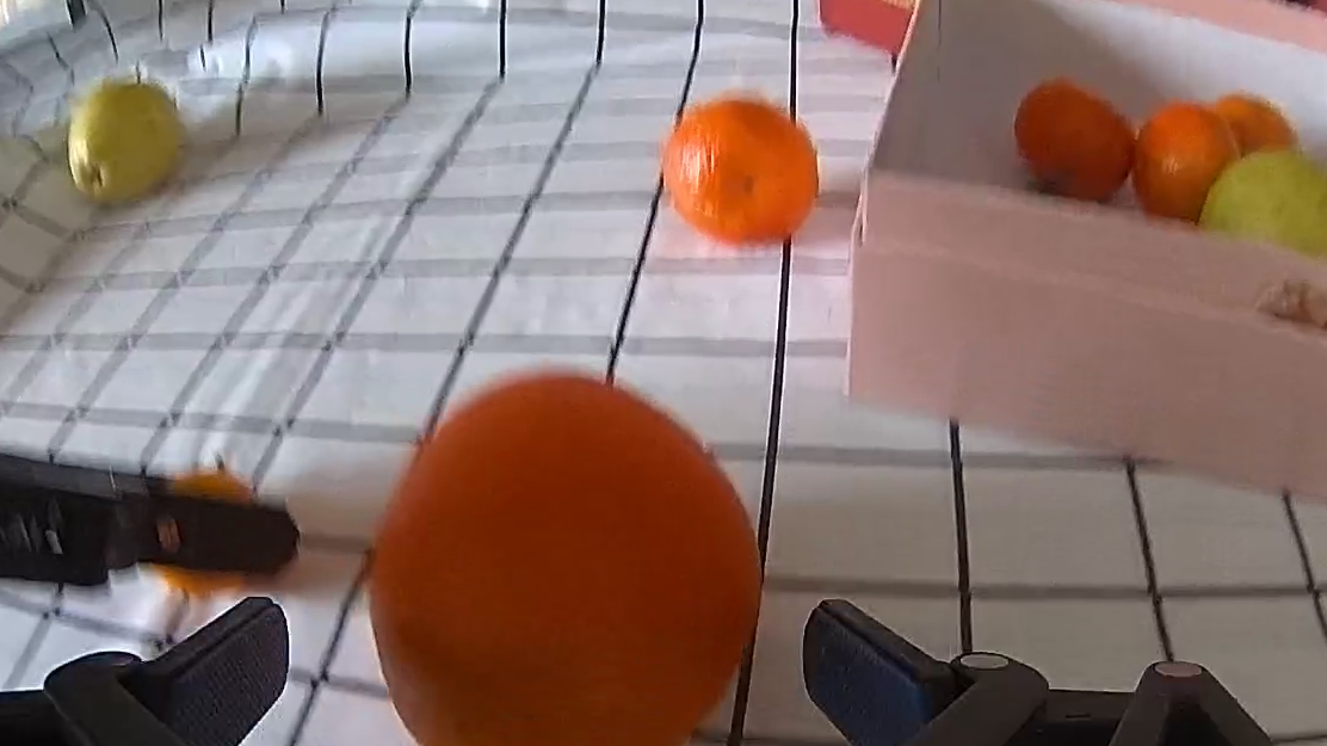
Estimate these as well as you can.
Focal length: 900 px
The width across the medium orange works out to 5.0 cm.
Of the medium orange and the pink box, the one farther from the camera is the medium orange.
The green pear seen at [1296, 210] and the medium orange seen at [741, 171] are 16.7 cm apart.
